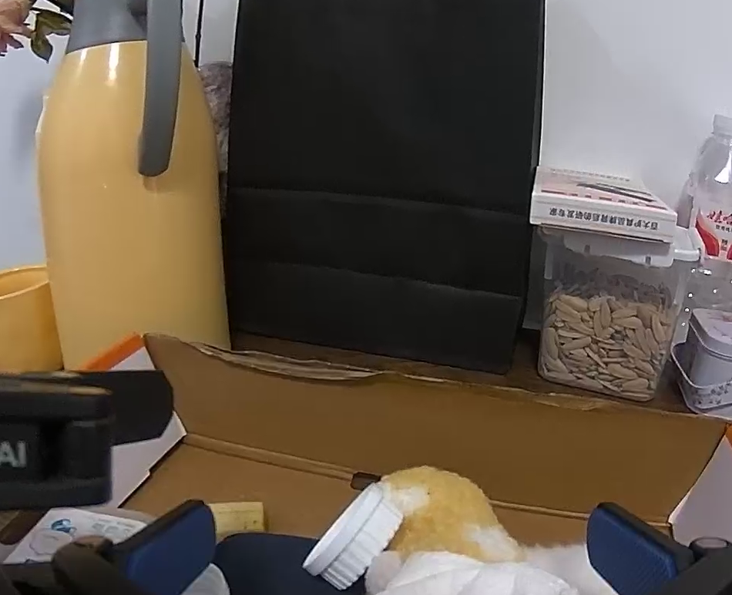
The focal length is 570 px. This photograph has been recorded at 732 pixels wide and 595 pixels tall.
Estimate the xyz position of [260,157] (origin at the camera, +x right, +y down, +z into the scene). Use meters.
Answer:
(-0.089, -0.120, 0.473)

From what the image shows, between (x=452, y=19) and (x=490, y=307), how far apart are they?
22.1 cm

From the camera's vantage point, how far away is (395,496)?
0.702 ft

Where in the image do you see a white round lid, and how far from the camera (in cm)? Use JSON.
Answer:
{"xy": [352, 536], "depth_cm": 18.5}

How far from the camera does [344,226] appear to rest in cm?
46.2

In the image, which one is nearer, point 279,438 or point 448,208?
point 279,438

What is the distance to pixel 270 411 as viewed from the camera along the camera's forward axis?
1.023 ft

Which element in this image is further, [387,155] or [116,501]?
[387,155]

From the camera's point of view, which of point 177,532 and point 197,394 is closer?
point 177,532

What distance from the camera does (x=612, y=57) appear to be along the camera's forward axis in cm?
44.9

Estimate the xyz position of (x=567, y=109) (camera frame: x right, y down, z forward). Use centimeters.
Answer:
(17.8, -17.4, 47.8)

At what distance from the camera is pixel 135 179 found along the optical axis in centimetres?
35.2

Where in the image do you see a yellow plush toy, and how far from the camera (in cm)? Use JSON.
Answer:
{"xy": [448, 509], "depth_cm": 20.4}

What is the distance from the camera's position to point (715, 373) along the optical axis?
36.7cm

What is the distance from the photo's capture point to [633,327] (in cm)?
38.3

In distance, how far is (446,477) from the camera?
226 mm

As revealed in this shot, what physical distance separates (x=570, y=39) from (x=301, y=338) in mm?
362

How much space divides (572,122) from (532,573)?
1.413 ft

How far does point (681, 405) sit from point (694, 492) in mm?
169
